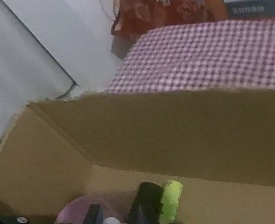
Distance of the red pouch at (156, 1) relative to the open cardboard box at (249, 136)?
(A) 518 mm (B) 764 mm

(B)

camera to the red pouch at (156, 1) distance pls
(A) 872 mm (B) 605 mm

(A)

Which of the two, the spot at (150, 21) or the open cardboard box at (249, 136), is further from the camera?
(A) the spot at (150, 21) (B) the open cardboard box at (249, 136)

(A)

What's the distance from my viewpoint to the spot at (165, 23)?
(A) 872 mm (B) 118 mm (C) 448 mm (D) 230 mm

(A)

In three-dimensional space, how far apart are the spot at (249, 152) and the spot at (150, 21)?
(A) 722 mm (B) 1123 mm

(A)

